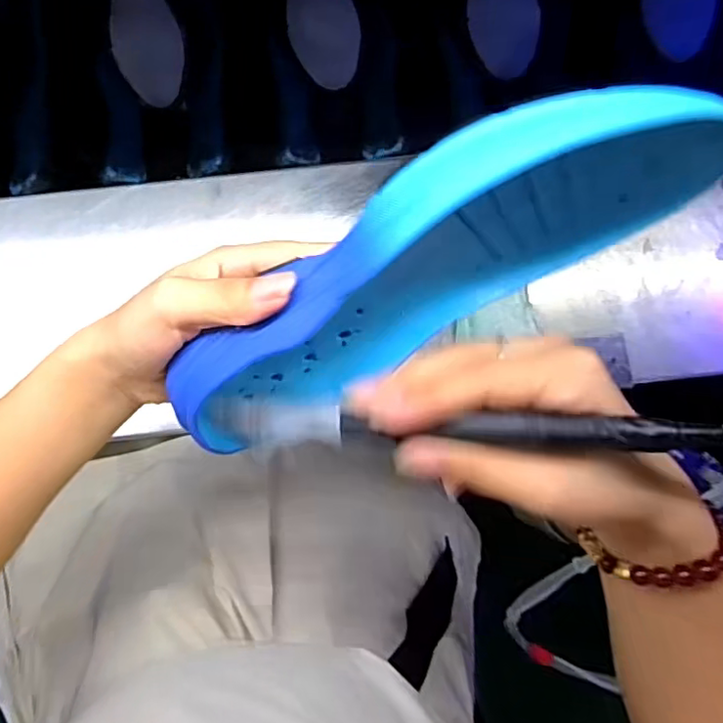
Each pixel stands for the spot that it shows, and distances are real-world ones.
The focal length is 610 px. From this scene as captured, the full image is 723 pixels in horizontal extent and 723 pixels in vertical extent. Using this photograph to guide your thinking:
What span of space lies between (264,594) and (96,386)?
0.199m

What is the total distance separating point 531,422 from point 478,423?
0.72 inches

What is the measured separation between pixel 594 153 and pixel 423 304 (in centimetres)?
9.2

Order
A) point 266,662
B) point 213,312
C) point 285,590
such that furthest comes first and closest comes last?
point 285,590, point 266,662, point 213,312

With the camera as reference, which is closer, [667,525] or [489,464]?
[489,464]

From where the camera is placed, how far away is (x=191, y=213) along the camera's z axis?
0.535 meters

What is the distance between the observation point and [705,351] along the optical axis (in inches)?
24.88

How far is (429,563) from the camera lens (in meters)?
0.530

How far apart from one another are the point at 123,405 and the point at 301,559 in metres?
0.216

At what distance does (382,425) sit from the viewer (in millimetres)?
239

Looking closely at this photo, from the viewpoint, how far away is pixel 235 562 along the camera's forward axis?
16.55 inches

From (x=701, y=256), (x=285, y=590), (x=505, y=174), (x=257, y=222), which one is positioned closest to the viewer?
(x=505, y=174)

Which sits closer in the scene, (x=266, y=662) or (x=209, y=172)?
(x=266, y=662)

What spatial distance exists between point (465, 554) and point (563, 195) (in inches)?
17.81

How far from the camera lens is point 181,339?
250 mm

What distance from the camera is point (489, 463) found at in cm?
24.6

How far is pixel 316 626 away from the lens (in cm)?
41.5

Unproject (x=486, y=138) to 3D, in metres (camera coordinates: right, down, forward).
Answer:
(0.042, -0.078, 0.211)

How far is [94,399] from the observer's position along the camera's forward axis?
0.908ft

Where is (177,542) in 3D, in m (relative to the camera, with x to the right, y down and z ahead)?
(-0.137, 0.129, 0.448)

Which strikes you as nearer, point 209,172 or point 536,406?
point 536,406

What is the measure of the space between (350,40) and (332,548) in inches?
19.24

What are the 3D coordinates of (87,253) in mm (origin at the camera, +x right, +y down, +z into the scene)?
(-256, -101, 521)
